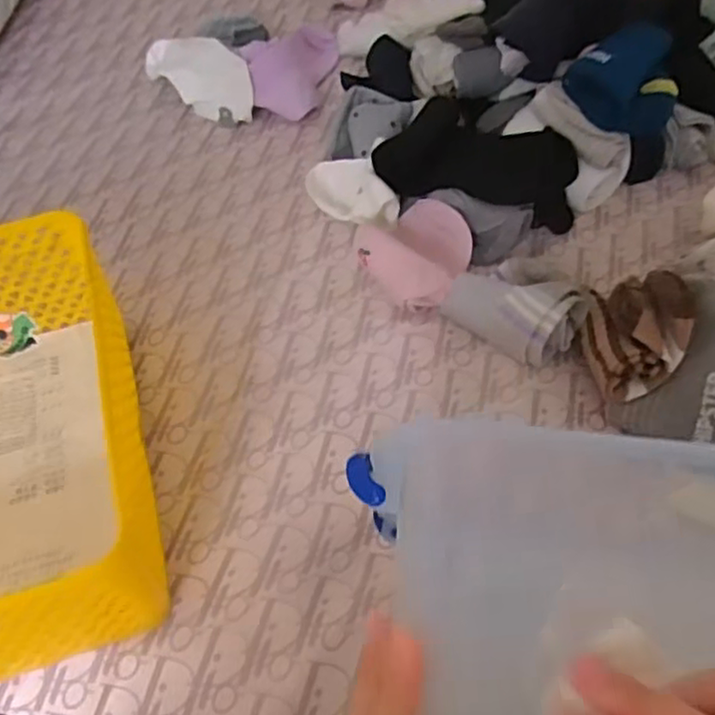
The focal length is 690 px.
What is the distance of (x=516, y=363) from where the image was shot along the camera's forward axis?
51.1 cm

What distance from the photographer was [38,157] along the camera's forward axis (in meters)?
0.676

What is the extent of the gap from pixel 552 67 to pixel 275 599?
18.23 inches

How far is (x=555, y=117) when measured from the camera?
1.802 ft

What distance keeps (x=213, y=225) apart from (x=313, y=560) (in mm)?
314

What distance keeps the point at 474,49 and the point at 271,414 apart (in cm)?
35.9

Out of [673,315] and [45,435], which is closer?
[673,315]

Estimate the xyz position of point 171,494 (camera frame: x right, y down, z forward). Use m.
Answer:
(-0.128, 0.095, 0.475)

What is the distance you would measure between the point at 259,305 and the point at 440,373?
0.518 feet

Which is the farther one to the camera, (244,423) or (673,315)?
(244,423)

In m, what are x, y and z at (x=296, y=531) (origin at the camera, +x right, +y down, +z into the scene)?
(-0.041, 0.116, 0.459)

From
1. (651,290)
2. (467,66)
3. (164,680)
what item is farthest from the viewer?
(467,66)

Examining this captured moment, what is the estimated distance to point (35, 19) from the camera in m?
0.797

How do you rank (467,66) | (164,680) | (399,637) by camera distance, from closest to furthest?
(399,637) < (164,680) < (467,66)

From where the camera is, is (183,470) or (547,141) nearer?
(183,470)

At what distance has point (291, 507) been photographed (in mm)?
468

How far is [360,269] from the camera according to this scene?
22.35 inches

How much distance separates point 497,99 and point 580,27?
8.6 centimetres

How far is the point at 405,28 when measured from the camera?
646mm

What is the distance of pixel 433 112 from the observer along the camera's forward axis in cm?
57.0

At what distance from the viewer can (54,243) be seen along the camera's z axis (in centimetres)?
50.1

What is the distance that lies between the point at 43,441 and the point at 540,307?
0.370m

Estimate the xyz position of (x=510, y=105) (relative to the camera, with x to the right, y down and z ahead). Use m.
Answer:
(0.132, -0.218, 0.594)
